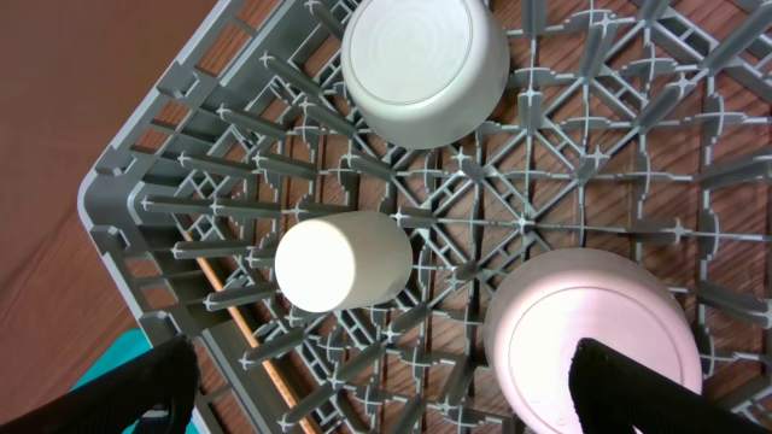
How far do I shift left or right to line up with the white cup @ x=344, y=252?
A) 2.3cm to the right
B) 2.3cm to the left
B
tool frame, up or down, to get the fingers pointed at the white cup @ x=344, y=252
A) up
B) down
B
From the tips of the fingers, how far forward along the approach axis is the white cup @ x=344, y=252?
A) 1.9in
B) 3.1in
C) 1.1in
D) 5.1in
D
